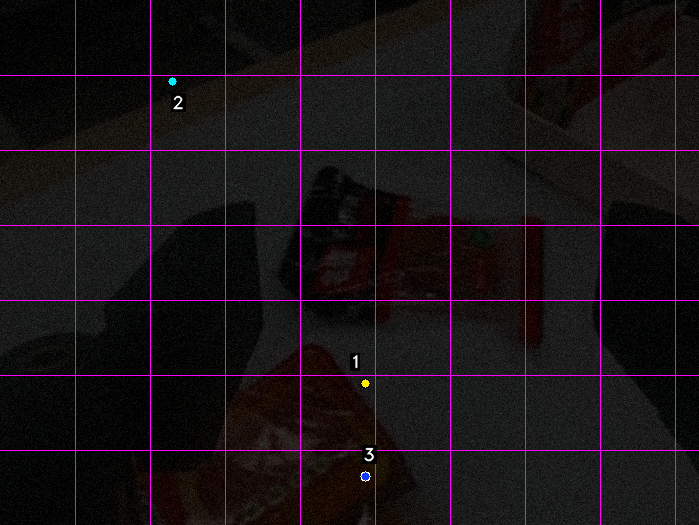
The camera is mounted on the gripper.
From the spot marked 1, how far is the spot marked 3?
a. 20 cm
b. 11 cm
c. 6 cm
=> c
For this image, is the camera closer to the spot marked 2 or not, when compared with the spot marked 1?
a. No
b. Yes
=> a
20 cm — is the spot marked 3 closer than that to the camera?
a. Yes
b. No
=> b
